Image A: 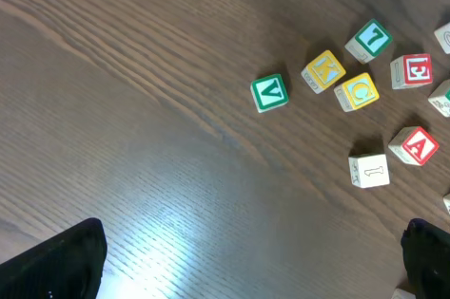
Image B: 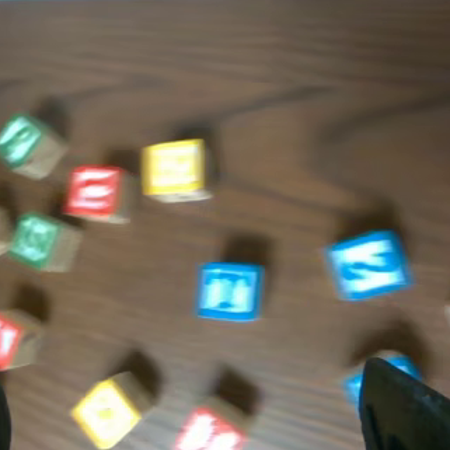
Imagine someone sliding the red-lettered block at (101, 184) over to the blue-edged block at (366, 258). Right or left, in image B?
Right.

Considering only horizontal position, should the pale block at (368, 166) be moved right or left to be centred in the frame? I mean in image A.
Left.

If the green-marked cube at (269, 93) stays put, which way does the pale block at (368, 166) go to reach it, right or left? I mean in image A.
Left.

